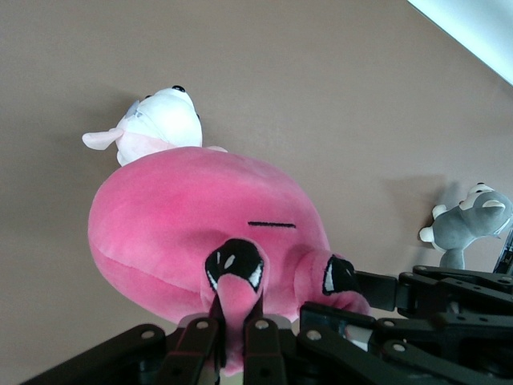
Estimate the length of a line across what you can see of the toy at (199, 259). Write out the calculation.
Physical size ~ 11.9 cm
Edge pixels: (124, 294), (314, 208)
Size in the image = sqrt((314 - 124)**2 + (294 - 208)**2) = 209 px
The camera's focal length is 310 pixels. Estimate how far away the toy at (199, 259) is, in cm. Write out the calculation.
Distance from the camera = focal length * physical size / size in the image = 310 * 11.9 / 209 = 17.7 cm
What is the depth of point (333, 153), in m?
0.645
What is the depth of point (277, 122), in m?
0.580
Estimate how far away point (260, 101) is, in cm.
55.7
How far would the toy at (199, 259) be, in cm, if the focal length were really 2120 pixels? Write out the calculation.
Distance from the camera = focal length * physical size / size in the image = 2120 * 11.9 / 209 = 120.7 cm
